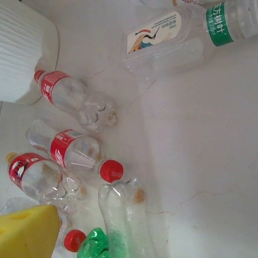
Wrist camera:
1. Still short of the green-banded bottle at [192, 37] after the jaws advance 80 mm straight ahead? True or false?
true
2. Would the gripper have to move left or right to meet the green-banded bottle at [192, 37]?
right
